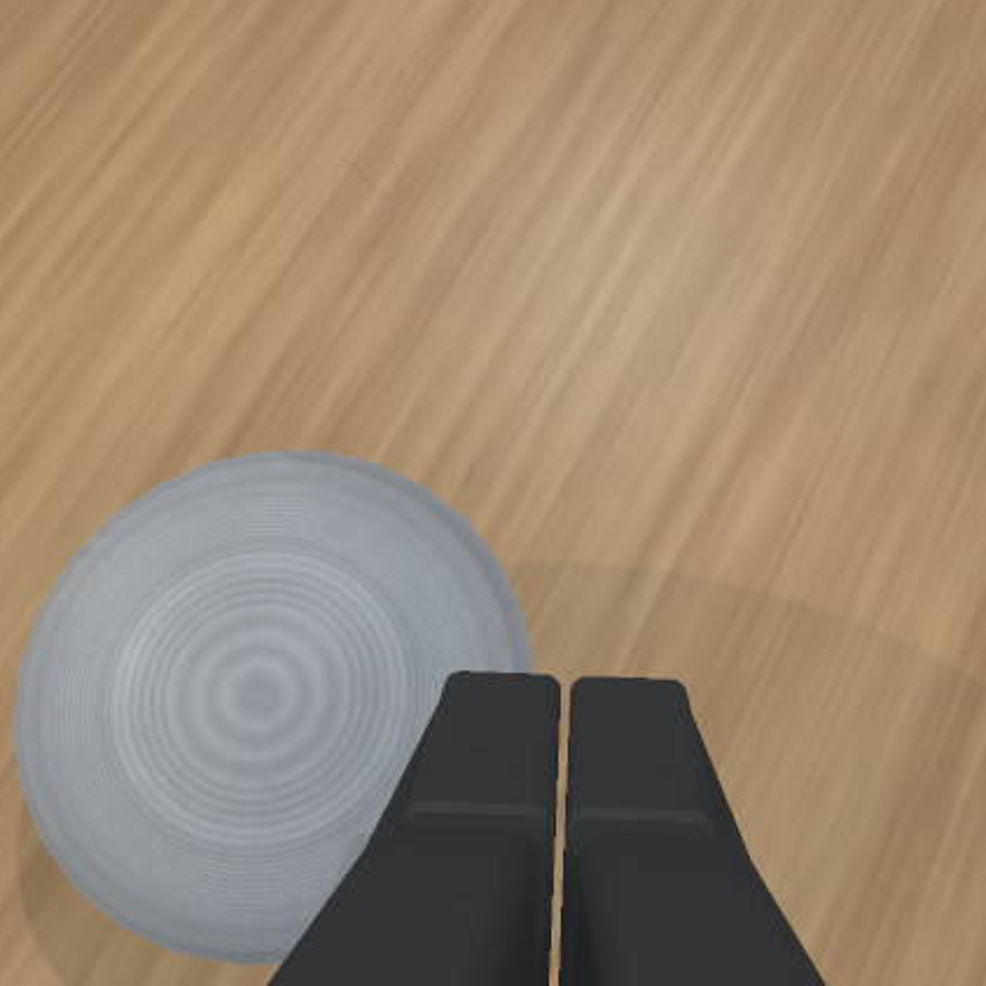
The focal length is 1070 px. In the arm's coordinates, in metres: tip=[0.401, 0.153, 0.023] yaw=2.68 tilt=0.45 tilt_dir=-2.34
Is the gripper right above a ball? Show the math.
Ball: at (248, 690)
Going straight down, the gripper lands at: (511, 769)
Offset right in the image: about -0.031 m
Offset up in the image: about 0.008 m
Image right, in the arm's axes = (cos(yaw), sin(yaw)) = (cos(2.68), sin(2.68)) = (-0.895, 0.445)
Image up, in the arm's axes = (-sin(yaw), cos(yaw)) = (-0.445, -0.895)
Move = offset right * image right + offset up * image up = -0.031 * (-0.895, 0.445) + 0.008 * (-0.445, -0.895) = (0.024, -0.021) m
Target = tip + move = (0.401, 0.153) + (0.024, -0.021) = (0.425, 0.132) m
Length of the move = sqrt(0.024^2 + (-0.021)^2) = 0.032 m
Lined up (within 0.02 m)? 0.032 >= 0.02, so no
